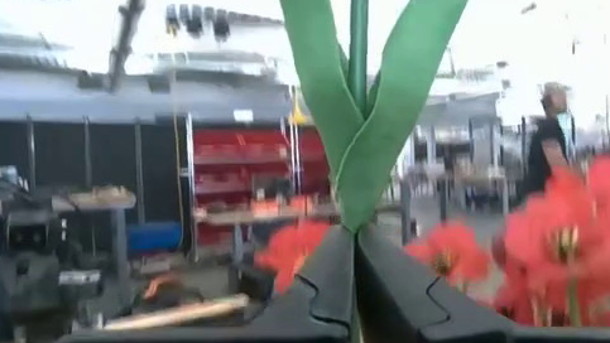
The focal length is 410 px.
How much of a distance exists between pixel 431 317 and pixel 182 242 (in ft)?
13.972

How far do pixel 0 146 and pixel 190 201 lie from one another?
172.4 centimetres

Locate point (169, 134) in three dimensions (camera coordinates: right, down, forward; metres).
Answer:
(-1.397, -0.385, 4.288)

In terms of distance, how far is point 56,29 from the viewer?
372.9 cm

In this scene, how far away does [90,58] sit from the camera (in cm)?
408.4

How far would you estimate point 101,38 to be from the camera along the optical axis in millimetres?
3845

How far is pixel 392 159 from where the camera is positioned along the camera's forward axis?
0.109 m

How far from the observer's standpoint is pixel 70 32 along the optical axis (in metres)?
3.750

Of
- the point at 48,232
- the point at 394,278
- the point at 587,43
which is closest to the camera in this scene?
the point at 394,278

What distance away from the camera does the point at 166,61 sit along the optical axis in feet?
14.398

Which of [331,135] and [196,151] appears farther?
[196,151]

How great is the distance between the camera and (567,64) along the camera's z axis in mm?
3541

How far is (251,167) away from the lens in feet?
14.358

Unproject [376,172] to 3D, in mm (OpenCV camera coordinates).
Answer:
(19, 0, 109)

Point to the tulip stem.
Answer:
[358, 19]

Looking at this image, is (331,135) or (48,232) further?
(48,232)

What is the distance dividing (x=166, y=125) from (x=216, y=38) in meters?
1.074

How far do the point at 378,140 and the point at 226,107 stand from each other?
14.816 ft
